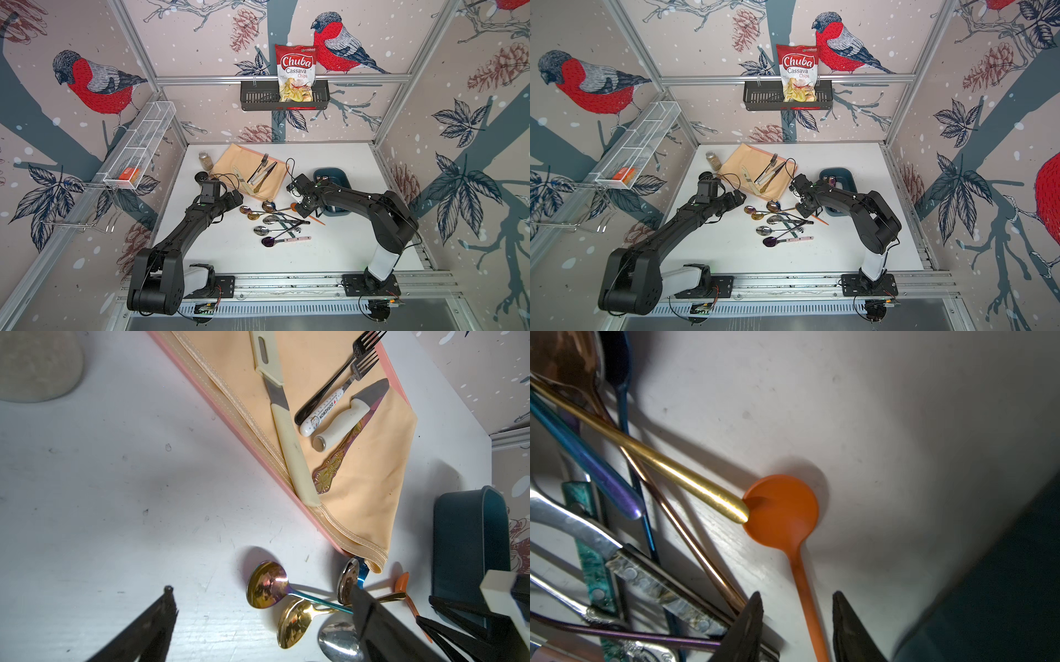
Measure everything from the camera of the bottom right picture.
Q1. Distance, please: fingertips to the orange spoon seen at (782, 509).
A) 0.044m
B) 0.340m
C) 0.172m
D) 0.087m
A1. A

